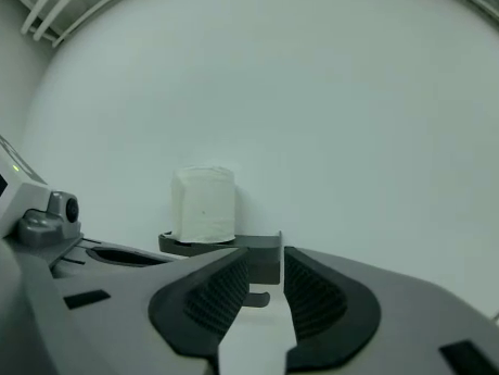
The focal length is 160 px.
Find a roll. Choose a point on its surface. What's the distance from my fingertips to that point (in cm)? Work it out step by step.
Where the fingertips would meet: at (255, 244), depth ~ 10.7 cm
Roll: at (205, 205), depth ~ 19.2 cm
Forward = object depth - fingertip depth = 19.2 - 10.7 = 8.5 cm
Right of the fingertips ~ -6.7 cm
Down from the fingertips ~ -0.6 cm
Total distance = sqrt(forward**2 + right**2 + down**2) = sqrt(8.5**2 + (-6.7)**2 + (-0.6)**2) = 10.8 cm
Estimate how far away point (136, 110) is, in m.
0.344
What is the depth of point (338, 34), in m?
0.338
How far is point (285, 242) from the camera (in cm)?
26.2
